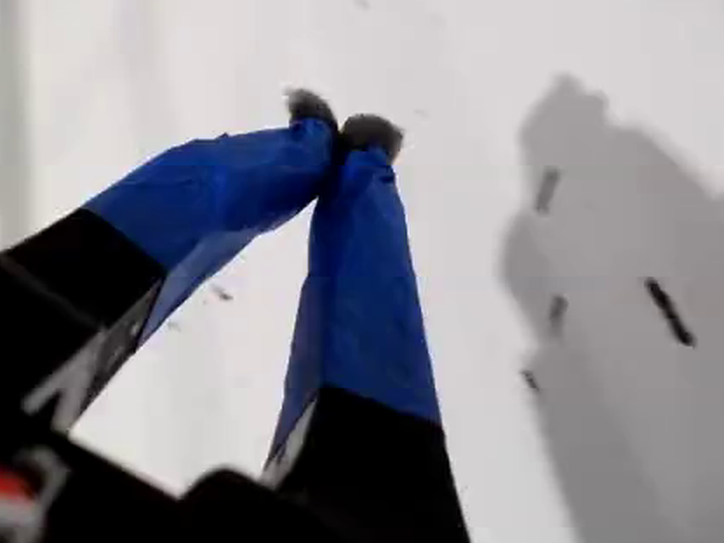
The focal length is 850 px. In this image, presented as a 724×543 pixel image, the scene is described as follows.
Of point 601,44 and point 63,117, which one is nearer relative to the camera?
point 601,44

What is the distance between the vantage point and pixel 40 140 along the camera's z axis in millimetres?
461

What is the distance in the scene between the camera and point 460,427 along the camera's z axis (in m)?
0.246

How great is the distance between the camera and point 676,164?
0.657 ft

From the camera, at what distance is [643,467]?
205 mm

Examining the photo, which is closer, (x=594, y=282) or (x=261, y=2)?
(x=594, y=282)

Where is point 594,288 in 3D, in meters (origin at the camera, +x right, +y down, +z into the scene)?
(0.057, 0.004, 0.215)

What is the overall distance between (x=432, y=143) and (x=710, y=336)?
0.320 ft

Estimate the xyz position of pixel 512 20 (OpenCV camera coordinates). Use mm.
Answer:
(42, -70, 234)

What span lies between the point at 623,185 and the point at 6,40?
42.2 centimetres

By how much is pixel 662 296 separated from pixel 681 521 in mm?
50

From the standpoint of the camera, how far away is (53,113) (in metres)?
0.451

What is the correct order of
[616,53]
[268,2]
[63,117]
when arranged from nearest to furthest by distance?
[616,53] → [268,2] → [63,117]

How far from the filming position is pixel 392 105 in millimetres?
267

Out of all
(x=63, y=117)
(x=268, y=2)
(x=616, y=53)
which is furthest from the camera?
(x=63, y=117)

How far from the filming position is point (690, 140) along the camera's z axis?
0.650ft

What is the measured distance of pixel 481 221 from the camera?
0.241 m

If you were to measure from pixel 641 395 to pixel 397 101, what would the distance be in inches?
4.53

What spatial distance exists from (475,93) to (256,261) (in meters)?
0.114

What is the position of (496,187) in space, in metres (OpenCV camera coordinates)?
(0.037, -0.023, 0.237)

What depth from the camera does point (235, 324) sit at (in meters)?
0.328

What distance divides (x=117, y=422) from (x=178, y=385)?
0.183 ft

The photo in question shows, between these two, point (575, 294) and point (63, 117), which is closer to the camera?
point (575, 294)
